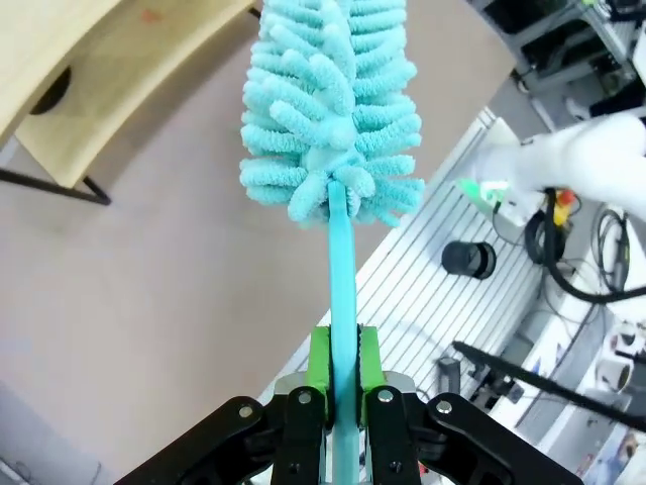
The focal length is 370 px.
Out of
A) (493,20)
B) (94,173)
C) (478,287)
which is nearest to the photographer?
(94,173)

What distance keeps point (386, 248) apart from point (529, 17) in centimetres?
189.2

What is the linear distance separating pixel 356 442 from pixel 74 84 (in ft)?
1.504

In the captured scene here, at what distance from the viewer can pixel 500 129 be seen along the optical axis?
2.700 feet

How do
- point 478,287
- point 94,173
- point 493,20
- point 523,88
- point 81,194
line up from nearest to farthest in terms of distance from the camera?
point 81,194 → point 94,173 → point 478,287 → point 493,20 → point 523,88

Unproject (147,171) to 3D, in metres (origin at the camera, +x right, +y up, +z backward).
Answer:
(-0.271, 0.118, -0.514)

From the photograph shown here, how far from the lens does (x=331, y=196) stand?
0.147 meters

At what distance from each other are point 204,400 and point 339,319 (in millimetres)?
520

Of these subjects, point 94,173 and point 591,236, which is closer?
point 94,173

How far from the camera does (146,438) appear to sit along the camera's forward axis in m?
0.527

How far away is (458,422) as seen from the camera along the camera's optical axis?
0.294 ft

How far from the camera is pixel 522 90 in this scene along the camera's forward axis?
1745 mm

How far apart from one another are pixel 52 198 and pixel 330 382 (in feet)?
1.879

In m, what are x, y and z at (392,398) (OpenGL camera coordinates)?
(0.021, -0.045, -0.103)

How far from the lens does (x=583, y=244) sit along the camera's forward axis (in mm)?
829

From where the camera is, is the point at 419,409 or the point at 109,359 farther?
the point at 109,359

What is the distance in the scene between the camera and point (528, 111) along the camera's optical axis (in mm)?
1764

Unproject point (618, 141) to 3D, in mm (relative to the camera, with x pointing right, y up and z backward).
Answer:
(485, 174, -444)

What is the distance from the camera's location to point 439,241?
2.642ft

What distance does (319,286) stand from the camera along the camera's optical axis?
1.944 feet

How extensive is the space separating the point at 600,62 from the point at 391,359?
164.4cm

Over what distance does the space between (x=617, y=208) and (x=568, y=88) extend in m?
1.571

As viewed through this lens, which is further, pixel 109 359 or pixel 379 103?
pixel 109 359
